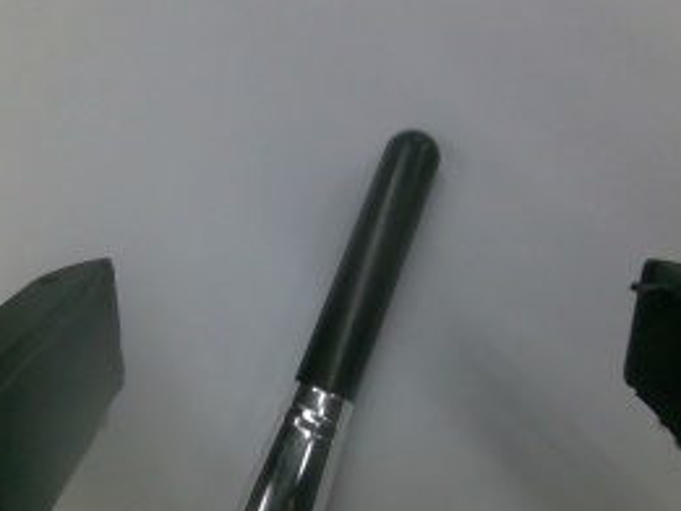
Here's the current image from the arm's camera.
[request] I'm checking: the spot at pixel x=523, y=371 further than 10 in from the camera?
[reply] no
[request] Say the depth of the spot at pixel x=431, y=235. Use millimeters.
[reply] 165
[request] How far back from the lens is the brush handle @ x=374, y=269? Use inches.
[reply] 5.9
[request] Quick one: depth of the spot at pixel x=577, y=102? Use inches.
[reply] 6.8
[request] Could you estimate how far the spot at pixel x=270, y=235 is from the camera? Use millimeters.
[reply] 171
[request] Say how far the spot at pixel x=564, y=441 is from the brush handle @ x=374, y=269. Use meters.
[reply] 0.065
